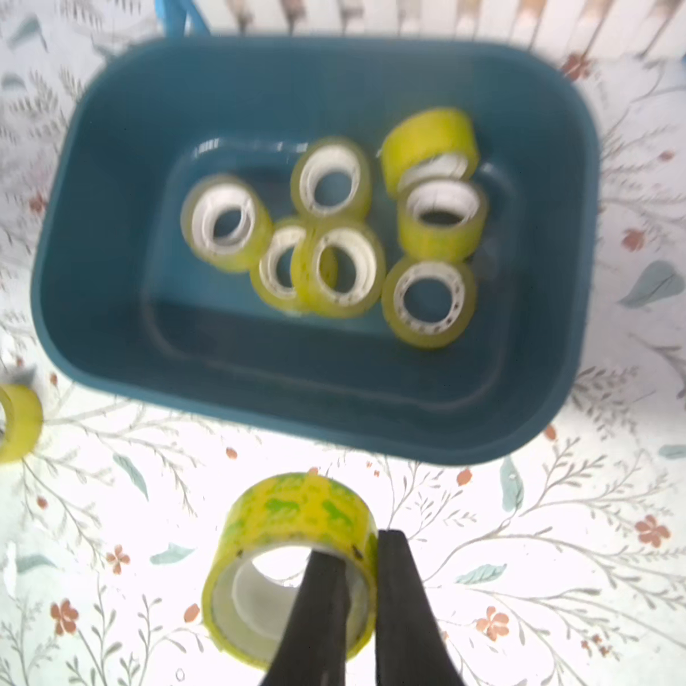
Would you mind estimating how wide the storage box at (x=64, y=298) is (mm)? 166 mm.
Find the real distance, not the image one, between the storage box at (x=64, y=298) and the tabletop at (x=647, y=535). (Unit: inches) 12.2 in.
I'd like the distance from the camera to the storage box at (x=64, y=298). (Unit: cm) 19.1 cm.
